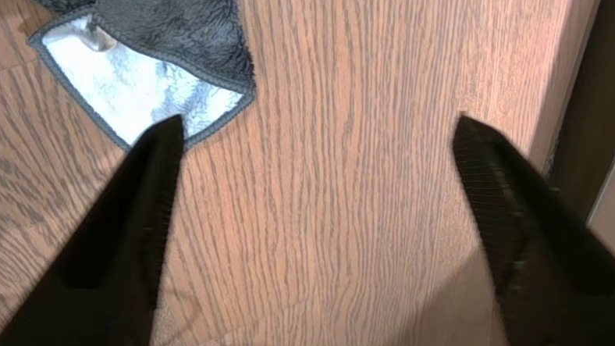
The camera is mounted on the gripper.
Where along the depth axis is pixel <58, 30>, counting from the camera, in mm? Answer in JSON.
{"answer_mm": 220}
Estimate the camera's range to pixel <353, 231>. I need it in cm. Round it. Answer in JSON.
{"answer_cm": 43}
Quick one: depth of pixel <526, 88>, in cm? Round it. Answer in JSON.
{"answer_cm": 41}
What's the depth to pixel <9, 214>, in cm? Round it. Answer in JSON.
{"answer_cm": 28}
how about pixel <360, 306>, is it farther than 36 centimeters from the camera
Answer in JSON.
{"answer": true}
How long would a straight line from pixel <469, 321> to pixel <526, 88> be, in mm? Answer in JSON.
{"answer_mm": 354}
